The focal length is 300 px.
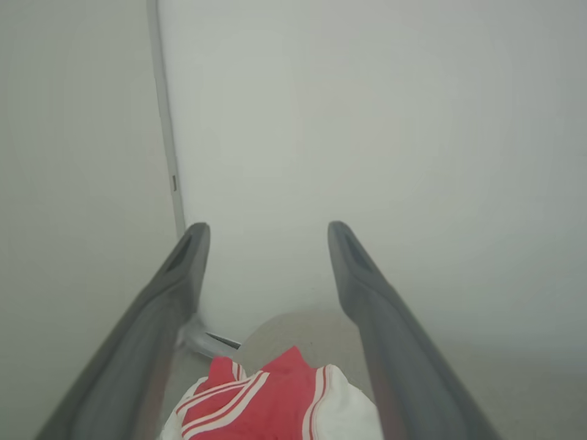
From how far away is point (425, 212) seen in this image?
51.5cm

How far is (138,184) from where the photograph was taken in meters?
0.594

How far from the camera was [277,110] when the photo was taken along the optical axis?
0.557 meters

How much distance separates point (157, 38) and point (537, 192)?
28.82 inches

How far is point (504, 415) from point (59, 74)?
2.464 ft

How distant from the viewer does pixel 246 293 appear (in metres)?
0.746

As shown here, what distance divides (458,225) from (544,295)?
0.569 feet

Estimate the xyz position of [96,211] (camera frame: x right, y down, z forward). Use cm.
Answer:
(-36.1, -1.6, 52.2)

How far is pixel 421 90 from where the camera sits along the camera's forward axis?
458 mm

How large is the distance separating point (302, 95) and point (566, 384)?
558mm

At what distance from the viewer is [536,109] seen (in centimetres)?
41.3

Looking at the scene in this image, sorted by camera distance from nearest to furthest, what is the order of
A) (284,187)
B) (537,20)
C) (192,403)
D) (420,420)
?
(420,420)
(192,403)
(537,20)
(284,187)

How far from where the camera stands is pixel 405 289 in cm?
57.3

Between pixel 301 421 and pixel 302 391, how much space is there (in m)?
0.036

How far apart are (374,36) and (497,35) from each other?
0.168 meters

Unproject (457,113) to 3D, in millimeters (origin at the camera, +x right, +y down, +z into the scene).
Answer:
(246, -161, 450)

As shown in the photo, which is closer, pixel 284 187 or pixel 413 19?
pixel 413 19

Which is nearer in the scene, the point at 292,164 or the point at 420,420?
the point at 420,420

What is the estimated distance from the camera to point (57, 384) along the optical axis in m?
0.502

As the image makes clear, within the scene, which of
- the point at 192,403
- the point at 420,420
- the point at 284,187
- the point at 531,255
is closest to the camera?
the point at 420,420

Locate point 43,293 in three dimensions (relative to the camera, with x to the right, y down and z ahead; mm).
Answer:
(-406, 120, 457)

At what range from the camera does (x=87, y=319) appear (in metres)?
0.539

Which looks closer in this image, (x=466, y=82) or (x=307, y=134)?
(x=466, y=82)
